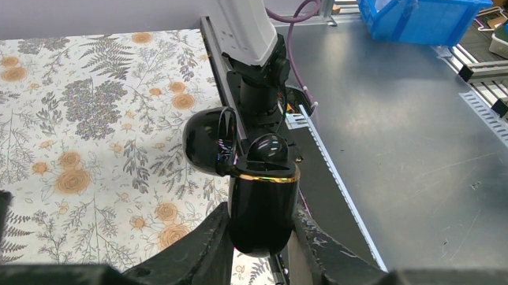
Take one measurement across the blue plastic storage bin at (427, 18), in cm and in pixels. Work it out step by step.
Real size ≈ 24.9 cm
Opposite edges: (360, 10), (479, 10)
Apparent size = 479 − 360 = 119 px
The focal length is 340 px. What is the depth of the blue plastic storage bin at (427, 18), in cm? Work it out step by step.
Distance from the camera = focal length × real size ÷ apparent size = 340 × 24.9 ÷ 119 = 71.1 cm
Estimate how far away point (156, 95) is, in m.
0.594
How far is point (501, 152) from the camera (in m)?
0.592
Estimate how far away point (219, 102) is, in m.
0.597
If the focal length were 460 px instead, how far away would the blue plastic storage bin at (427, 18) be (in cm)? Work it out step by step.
Distance from the camera = focal length × real size ÷ apparent size = 460 × 24.9 ÷ 119 = 96.3 cm
